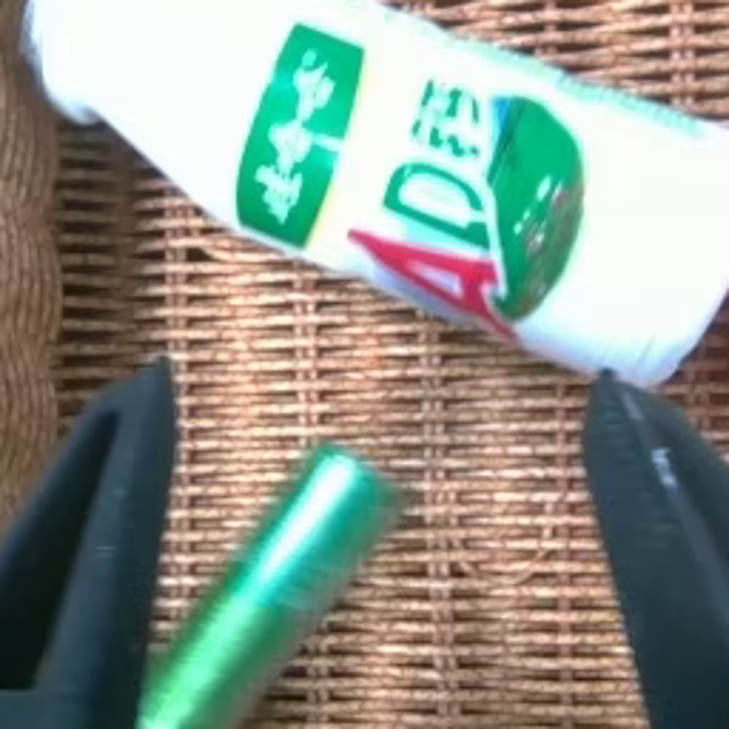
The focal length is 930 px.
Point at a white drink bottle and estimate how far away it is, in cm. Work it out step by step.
Pixel: (528, 197)
Edges: (336, 271), (424, 24)
Size in the image = sqrt((424 - 336)**2 + (271 - 24)**2) = 262 px
Actual size ~ 4.7 cm
Distance from the camera = focal length * actual size / size in the image = 930 * 4.7 / 262 = 16.7 cm
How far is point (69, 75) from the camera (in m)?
0.187
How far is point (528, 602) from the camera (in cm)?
20.7
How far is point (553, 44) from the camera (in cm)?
21.4
